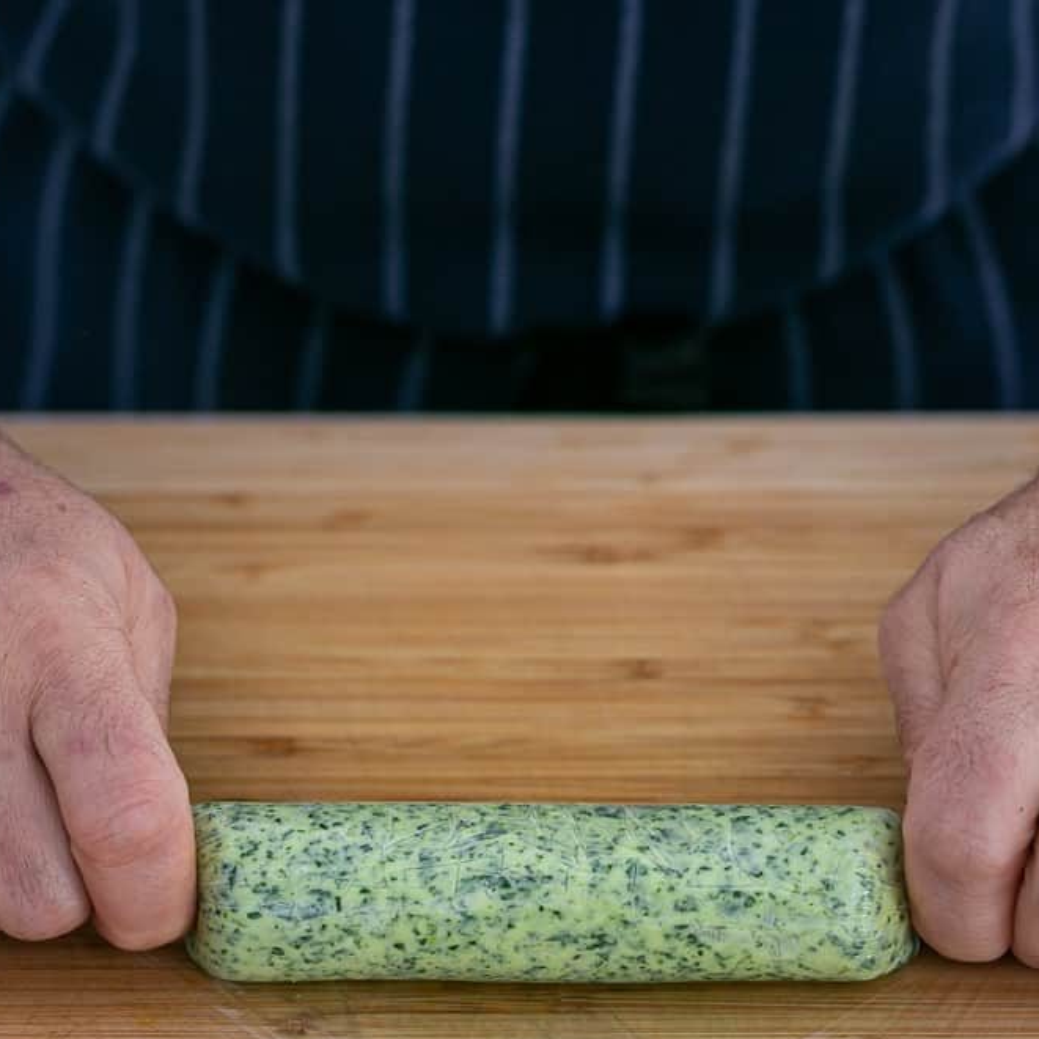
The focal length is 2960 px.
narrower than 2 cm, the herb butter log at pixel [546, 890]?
No
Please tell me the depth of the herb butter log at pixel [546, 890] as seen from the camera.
59.3 cm or so.
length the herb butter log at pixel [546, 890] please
Around 14.2 cm, longest side.
